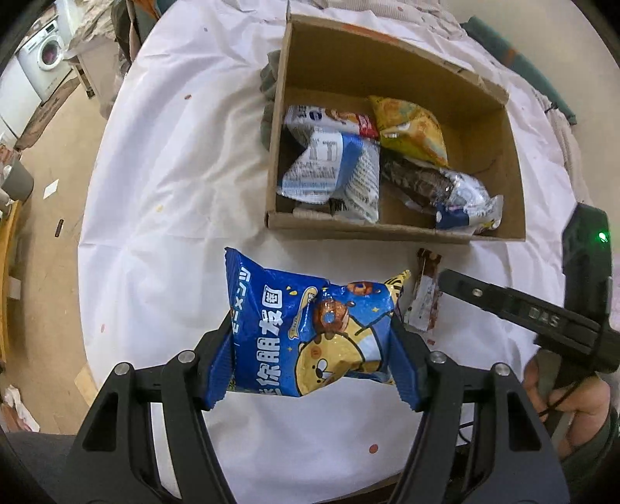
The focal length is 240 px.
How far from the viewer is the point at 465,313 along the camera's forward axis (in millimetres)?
237

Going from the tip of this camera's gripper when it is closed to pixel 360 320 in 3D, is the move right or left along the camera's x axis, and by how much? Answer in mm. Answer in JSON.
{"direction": "right", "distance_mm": 21}

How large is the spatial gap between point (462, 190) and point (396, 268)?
4.57 inches

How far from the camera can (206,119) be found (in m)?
0.24

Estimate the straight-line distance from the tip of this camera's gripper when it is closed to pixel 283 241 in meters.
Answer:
0.10

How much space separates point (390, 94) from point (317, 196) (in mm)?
183

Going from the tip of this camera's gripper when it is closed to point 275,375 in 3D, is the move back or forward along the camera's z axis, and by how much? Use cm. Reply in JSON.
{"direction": "back", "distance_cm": 4.6}

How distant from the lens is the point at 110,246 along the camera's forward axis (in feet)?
0.63

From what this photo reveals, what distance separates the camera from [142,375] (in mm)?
63

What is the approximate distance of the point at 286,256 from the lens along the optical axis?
22.0cm

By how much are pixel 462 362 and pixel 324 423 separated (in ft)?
0.56

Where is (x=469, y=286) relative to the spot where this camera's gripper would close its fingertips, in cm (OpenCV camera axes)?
(11.8, -0.7, 1.7)

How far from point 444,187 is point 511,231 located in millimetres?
109

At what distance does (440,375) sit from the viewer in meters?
0.06

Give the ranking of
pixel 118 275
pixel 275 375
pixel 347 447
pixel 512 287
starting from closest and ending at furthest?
pixel 275 375 < pixel 347 447 < pixel 118 275 < pixel 512 287

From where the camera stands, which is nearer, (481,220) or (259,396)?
(259,396)

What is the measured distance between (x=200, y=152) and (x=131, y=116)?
121 mm

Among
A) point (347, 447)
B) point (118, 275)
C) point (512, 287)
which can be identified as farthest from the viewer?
point (512, 287)

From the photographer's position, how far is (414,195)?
234mm

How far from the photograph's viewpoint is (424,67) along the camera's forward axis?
0.18 m

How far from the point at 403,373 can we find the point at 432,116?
25.5 centimetres

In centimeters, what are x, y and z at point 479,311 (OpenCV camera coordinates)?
(21.3, 8.0, 24.0)

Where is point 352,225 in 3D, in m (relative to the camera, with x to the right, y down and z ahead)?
(0.027, -0.016, 0.154)

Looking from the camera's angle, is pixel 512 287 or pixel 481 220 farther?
pixel 512 287

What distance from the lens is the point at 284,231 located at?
0.743 ft

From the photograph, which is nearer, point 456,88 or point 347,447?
point 347,447

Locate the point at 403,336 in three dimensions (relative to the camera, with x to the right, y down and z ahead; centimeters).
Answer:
(3.7, 3.6, 8.7)
